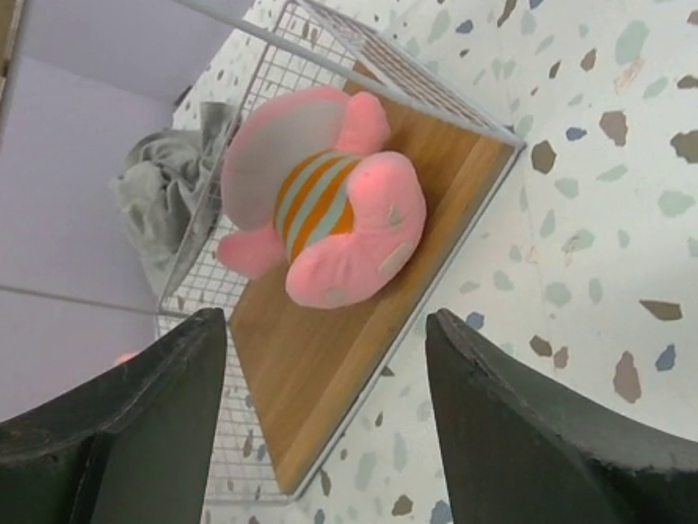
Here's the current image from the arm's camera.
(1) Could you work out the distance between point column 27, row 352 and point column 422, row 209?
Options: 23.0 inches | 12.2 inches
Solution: 23.0 inches
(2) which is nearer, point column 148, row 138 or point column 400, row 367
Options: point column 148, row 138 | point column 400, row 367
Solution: point column 400, row 367
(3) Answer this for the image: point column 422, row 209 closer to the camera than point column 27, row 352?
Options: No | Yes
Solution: Yes
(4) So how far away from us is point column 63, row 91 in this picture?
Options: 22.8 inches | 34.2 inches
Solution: 34.2 inches
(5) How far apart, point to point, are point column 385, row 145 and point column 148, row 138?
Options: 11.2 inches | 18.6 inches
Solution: 18.6 inches
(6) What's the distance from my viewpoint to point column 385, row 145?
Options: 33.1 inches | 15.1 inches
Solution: 15.1 inches
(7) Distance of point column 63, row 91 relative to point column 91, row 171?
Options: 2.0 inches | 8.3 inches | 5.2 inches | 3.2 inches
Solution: 5.2 inches
